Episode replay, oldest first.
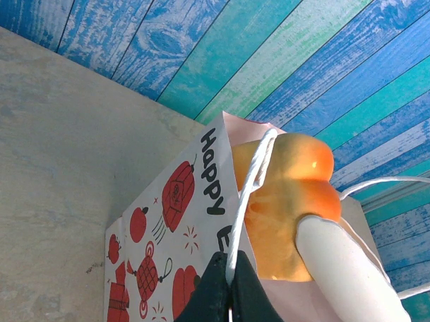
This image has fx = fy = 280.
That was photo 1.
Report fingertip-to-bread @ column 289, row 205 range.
Roughly 7.7 centimeters.

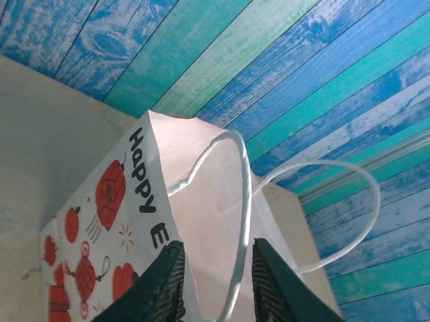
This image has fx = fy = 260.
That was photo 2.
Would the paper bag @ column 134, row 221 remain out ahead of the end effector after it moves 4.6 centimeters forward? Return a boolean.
True

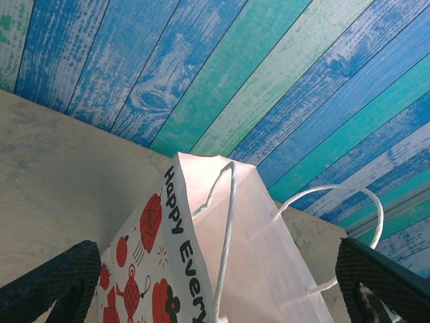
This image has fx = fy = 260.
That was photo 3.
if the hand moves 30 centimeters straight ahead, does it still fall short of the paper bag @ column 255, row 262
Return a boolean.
False

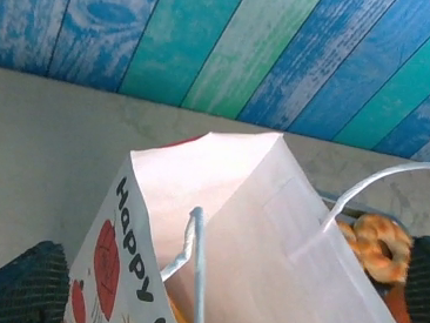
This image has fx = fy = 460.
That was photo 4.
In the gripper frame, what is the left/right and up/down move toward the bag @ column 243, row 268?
0.6 centimeters right; 20.4 centimeters down.

